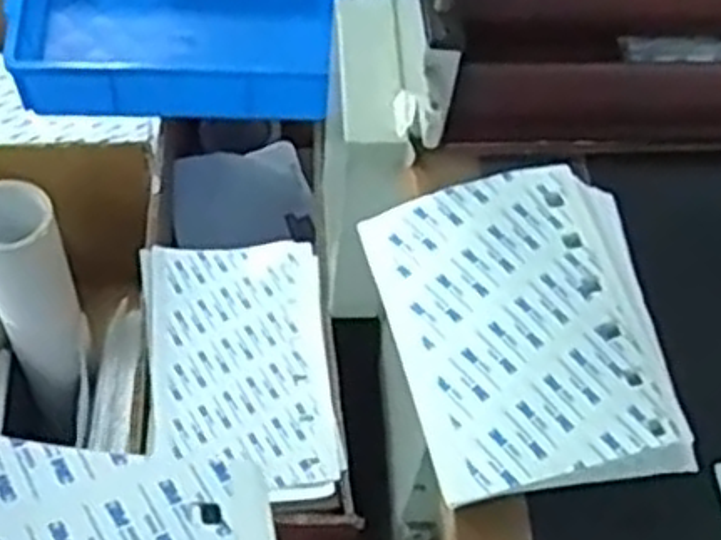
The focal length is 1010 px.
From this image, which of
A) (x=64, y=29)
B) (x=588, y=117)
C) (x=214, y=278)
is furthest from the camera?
(x=64, y=29)

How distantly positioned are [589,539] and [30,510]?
1.286 ft

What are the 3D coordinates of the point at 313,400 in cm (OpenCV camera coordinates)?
(-4.6, 12.7, 97.7)

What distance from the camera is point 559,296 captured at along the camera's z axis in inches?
27.66

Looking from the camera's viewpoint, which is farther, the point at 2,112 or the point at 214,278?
the point at 2,112

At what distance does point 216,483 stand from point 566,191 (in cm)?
38.8

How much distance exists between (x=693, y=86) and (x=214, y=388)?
51.4cm

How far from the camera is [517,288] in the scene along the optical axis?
0.70 metres

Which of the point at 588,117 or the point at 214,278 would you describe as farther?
the point at 214,278

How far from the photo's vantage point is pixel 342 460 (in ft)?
3.11

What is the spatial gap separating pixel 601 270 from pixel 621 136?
0.16 meters

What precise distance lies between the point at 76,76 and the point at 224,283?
264 mm

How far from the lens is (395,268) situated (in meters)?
0.72

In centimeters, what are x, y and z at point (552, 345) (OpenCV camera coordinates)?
(13.0, 5.1, 68.4)

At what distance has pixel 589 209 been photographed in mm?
747

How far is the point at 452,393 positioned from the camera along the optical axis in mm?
671

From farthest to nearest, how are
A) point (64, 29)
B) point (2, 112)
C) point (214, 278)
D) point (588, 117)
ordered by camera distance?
point (2, 112)
point (64, 29)
point (214, 278)
point (588, 117)

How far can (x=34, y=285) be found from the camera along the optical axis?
3.670 ft

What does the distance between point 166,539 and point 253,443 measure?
51.4 centimetres

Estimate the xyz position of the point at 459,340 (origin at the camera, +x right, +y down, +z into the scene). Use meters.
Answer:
(0.067, 0.048, 0.688)

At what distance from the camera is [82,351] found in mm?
1146

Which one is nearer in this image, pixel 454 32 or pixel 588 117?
pixel 454 32

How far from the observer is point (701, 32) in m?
0.86
